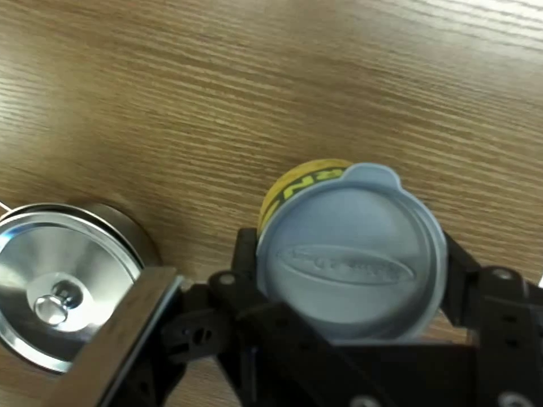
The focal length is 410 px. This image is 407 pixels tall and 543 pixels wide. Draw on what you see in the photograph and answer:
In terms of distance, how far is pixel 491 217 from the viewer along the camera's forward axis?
22.4 cm

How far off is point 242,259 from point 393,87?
13.2 cm

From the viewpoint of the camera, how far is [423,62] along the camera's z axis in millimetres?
209

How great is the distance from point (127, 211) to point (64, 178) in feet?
0.139

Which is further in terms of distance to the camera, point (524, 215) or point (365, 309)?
point (524, 215)

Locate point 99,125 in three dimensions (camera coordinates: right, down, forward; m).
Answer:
(-0.098, -0.045, 0.238)

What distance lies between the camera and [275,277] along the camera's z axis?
15.3 centimetres

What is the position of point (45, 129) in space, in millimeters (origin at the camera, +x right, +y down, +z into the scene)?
(-131, -43, 242)

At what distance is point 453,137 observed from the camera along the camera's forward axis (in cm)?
21.6

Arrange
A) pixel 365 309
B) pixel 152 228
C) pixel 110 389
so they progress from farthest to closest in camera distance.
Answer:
pixel 152 228 → pixel 365 309 → pixel 110 389

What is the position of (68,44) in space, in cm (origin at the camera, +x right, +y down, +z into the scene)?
(-11.1, -8.7, 22.8)

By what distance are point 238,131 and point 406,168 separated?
0.093m

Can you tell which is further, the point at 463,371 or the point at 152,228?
the point at 152,228

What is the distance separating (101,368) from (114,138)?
0.588ft

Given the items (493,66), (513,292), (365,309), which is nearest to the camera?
(513,292)

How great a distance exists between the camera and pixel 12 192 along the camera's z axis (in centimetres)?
25.5

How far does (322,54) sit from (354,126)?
41 millimetres

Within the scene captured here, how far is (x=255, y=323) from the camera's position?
0.092m

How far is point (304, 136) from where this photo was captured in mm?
226

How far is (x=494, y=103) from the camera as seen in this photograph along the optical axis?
0.209 m

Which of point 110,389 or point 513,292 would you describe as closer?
point 110,389

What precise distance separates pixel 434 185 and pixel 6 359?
30.3 centimetres

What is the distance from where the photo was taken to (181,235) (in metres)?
0.250
